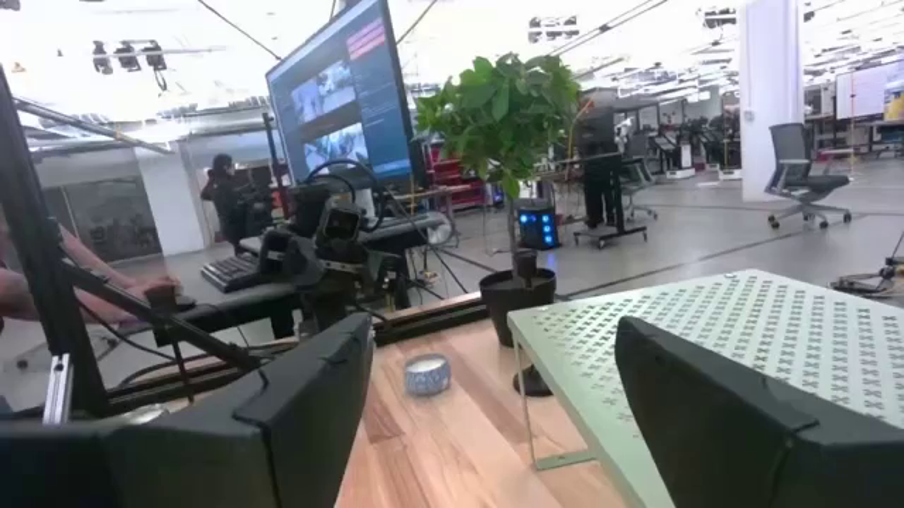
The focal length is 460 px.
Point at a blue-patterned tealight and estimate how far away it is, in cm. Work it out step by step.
Location: (428, 373)
Opposite edges: (406, 375), (449, 375)
Span in the image = 449 - 406 = 43 px
Physical span ≈ 5.7 cm
Distance = focal length × physical span / span in the image = 460 × 5.7 / 43 = 61.0 cm
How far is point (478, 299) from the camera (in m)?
0.911
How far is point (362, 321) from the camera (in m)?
0.100
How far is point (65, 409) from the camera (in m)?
0.607
